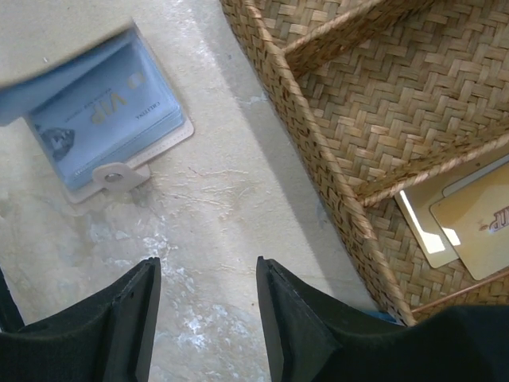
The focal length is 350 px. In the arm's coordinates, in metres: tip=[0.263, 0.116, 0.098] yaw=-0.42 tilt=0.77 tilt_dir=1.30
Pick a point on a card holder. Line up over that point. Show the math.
Card holder: pixel (108, 111)
Where the gripper would land: (227, 250)
Error right in the picture ≈ -0.080 m
Error up in the picture ≈ 0.097 m
Picture right, in the arm's axes = (cos(yaw), sin(yaw)) = (cos(-0.42), sin(-0.42)) = (0.913, -0.408)
Picture up, in the arm's axes = (-sin(yaw), cos(yaw)) = (0.408, 0.913)
Move = error right · picture right + error up · picture up = -0.080 · (0.913, -0.408) + 0.097 · (0.408, 0.913) = (-0.033, 0.121) m
Goal = tip + move = (0.263, 0.116) + (-0.033, 0.121) = (0.230, 0.237) m
Length of the move = √((-0.033)² + 0.121²) = 0.125 m
Lined up to begin with (within 0.02 m)? 0.125 ≥ 0.02, so no
